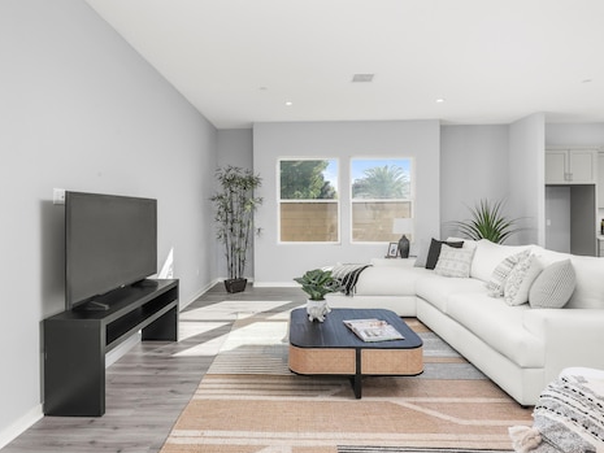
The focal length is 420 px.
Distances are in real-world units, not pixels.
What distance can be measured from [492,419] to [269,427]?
1.31 m

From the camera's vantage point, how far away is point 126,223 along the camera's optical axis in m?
3.27

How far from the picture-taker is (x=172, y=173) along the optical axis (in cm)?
492

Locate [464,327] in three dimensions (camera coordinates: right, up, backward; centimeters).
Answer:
(134, -83, -353)

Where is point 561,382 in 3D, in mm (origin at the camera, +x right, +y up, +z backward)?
(955, -573, -1589)

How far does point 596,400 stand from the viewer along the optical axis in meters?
1.39

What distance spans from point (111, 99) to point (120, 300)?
5.33 ft

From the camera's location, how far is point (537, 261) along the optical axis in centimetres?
341

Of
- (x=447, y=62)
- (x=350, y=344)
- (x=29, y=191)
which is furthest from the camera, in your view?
(x=447, y=62)

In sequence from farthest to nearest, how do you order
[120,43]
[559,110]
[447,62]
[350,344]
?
[559,110] > [447,62] > [120,43] > [350,344]

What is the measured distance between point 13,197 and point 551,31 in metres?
4.10

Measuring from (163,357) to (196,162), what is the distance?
128 inches

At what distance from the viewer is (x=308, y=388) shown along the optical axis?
9.66 feet

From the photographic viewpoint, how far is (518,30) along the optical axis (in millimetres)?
3447

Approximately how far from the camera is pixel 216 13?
3.09 m

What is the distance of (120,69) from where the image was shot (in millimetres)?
3505

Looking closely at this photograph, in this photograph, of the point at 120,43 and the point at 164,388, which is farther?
the point at 120,43

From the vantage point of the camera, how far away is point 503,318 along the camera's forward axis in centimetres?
303

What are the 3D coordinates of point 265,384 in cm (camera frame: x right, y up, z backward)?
(-26, -112, -300)

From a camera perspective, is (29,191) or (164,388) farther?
(164,388)

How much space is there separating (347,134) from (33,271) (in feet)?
17.4

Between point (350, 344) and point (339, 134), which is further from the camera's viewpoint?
point (339, 134)

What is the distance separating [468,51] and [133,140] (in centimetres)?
320
